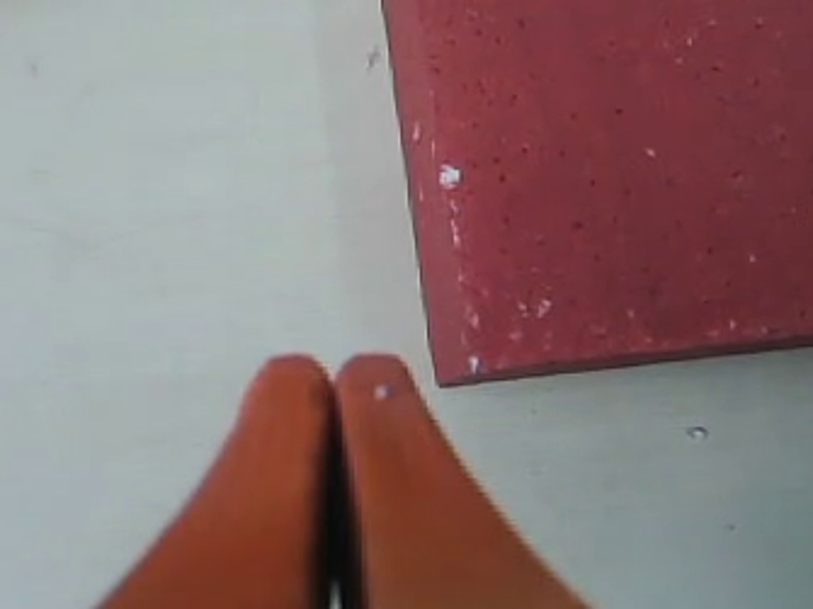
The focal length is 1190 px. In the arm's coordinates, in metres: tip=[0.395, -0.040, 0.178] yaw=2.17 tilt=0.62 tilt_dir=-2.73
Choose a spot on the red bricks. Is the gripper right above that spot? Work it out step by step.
Red bricks: at (736, 90)
Going straight down, the gripper lands at: (223, 438)
Gap right in the picture ≈ 0.119 m
Gap up in the picture ≈ 0.082 m
Picture right, in the arm's axes = (cos(yaw), sin(yaw)) = (cos(2.17), sin(2.17)) = (-0.564, 0.826)
Picture up, in the arm's axes = (-sin(yaw), cos(yaw)) = (-0.826, -0.564)
Move = gap right × picture right + gap up × picture up = 0.119 × (-0.564, 0.826) + 0.082 × (-0.826, -0.564) = (-0.135, 0.052) m
New position = tip + move = (0.395, -0.040) + (-0.135, 0.052) = (0.260, 0.012) m
Distance to move = √((-0.135)² + 0.052²) = 0.145 m
Lined up (within 0.02 m)? 0.145 ≥ 0.02, so no
